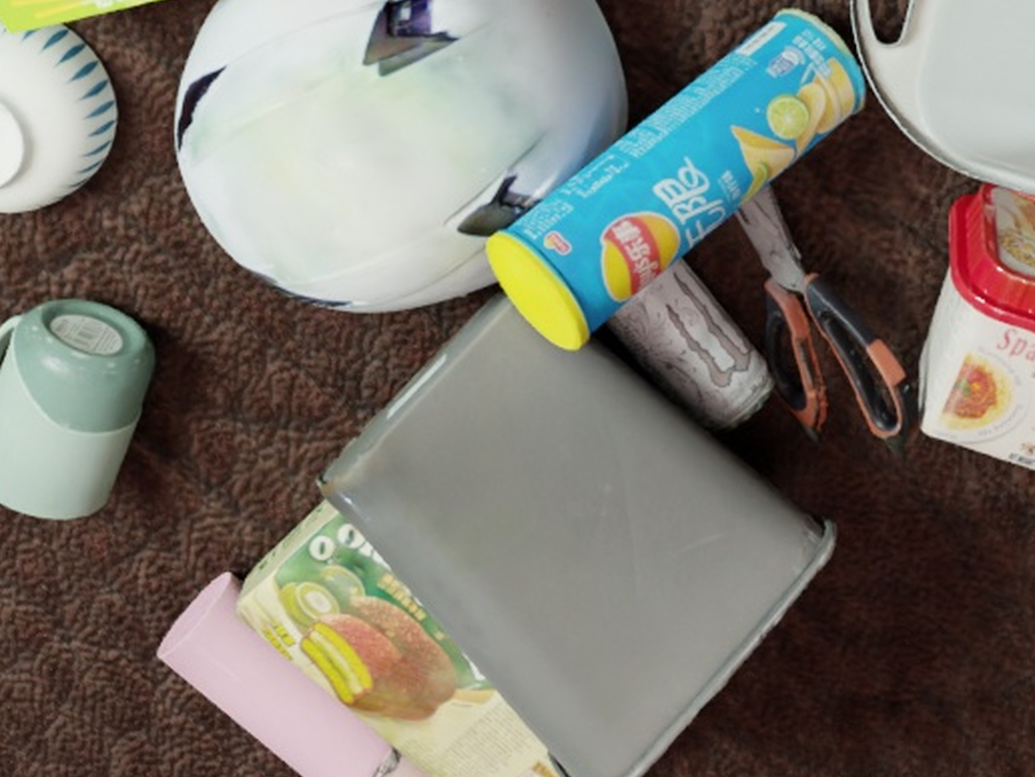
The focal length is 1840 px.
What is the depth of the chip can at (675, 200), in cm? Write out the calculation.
Opposite edges: (515, 308), (849, 48)
Actual size across the view ≈ 22.0 cm
Size in the image = √((849 − 515)² + (308 − 48)²) = 423 px
Depth = focal length × actual size ÷ size in the image = 1840 × 22.0 ÷ 423 = 95.7 cm
